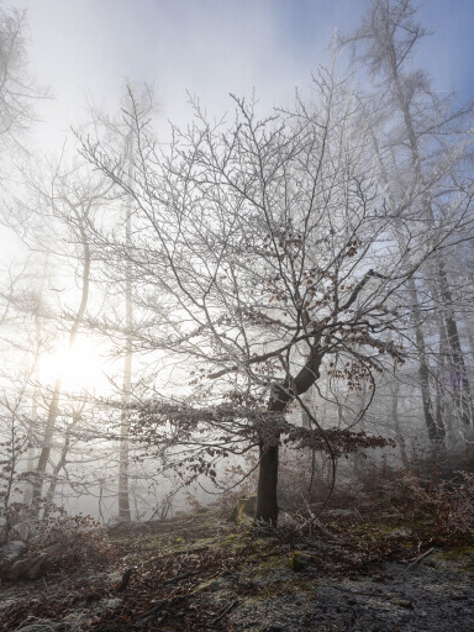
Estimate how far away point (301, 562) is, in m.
3.572
